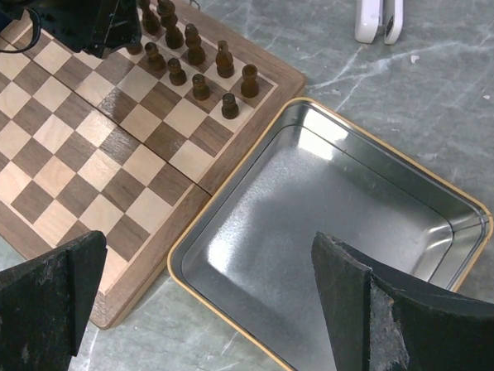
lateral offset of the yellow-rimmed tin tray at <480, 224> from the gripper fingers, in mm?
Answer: Right: 202 millimeters
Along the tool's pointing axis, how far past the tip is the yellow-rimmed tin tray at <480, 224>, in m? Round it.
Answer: 0.08 meters
